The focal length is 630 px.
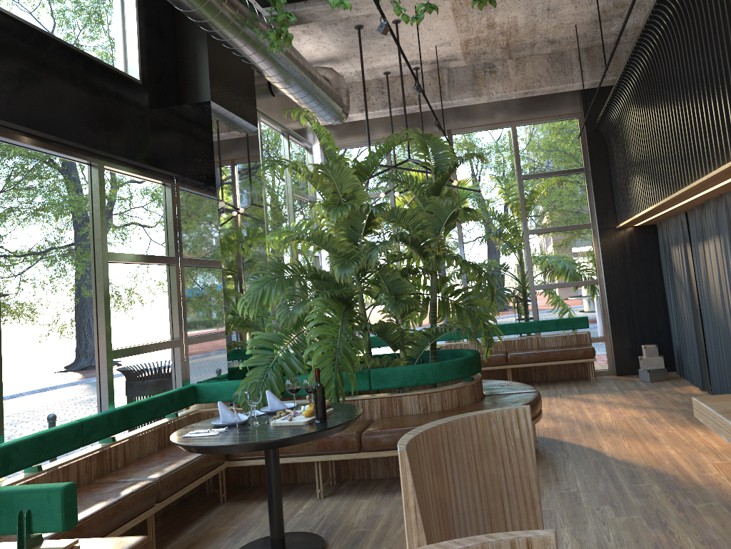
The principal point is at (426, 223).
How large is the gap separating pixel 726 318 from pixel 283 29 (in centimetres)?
479

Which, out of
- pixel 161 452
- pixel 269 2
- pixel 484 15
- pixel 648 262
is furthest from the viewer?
pixel 648 262

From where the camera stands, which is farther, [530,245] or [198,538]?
[530,245]

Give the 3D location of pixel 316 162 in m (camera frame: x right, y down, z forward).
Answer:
(-1.66, -0.93, 9.61)

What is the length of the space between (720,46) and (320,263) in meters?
6.58

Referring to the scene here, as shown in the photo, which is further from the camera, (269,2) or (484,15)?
(484,15)

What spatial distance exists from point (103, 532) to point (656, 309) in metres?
7.29

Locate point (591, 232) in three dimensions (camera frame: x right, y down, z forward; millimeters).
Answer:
(2394, 129, 9169)

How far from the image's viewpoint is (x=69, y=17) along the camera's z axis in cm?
442

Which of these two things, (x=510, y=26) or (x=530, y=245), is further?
(x=530, y=245)

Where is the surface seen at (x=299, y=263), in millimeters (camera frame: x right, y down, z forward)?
(-1178, 369, 5907)

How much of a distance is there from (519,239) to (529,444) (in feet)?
25.7

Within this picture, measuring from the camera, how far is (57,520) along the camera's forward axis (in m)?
2.32

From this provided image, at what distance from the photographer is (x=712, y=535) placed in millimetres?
3349

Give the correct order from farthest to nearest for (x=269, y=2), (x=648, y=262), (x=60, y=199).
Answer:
(x=648, y=262)
(x=269, y=2)
(x=60, y=199)

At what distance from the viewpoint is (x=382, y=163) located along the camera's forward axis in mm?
9723

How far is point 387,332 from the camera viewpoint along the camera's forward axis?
18.3 ft

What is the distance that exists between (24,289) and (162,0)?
2.91m

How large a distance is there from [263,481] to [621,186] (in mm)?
5653

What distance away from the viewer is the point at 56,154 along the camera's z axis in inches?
165

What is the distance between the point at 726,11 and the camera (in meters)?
3.92

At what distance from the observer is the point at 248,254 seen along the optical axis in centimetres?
602

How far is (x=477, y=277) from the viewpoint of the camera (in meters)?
9.36
